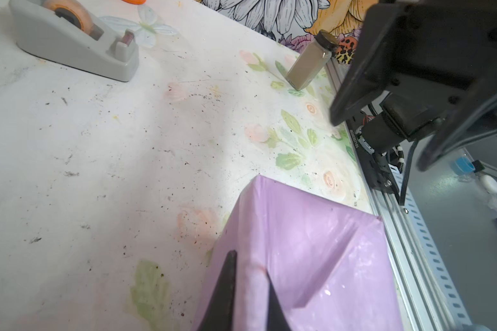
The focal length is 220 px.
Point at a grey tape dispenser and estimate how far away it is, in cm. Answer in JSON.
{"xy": [74, 35], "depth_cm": 23.7}
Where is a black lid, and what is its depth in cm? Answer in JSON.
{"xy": [327, 40], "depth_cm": 38.5}
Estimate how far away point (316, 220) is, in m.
0.118
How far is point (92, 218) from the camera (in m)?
0.187
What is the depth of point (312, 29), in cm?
59.3
